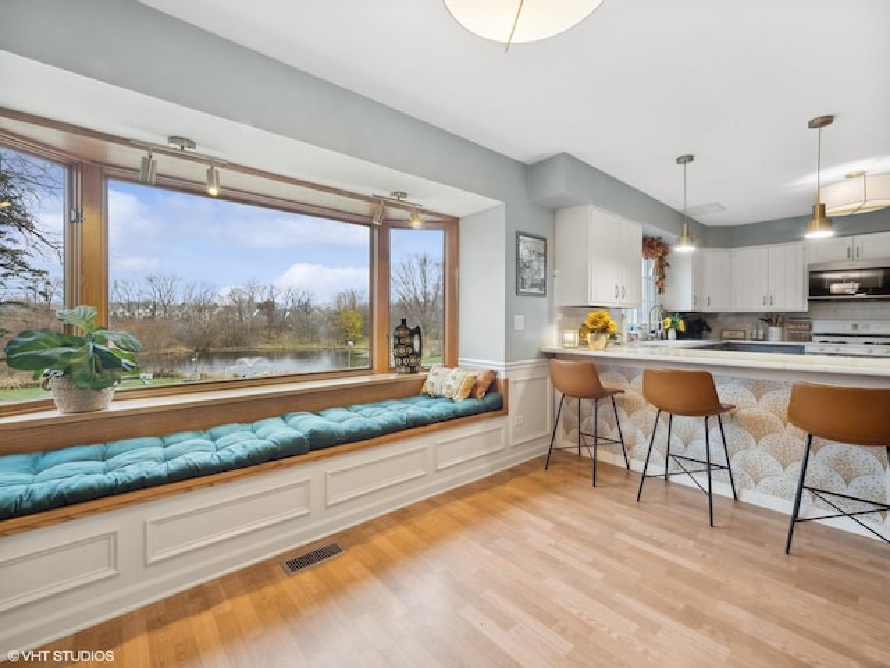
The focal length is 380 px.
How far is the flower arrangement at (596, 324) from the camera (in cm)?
350.8
